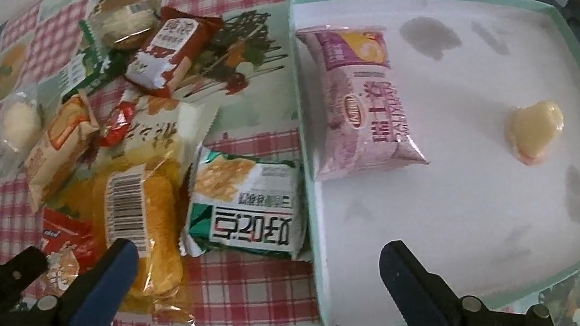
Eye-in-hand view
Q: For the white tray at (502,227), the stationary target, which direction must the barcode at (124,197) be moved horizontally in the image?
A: Right.
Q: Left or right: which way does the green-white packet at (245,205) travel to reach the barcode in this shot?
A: Left.
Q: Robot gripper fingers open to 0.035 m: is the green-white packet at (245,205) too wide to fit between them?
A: Yes.
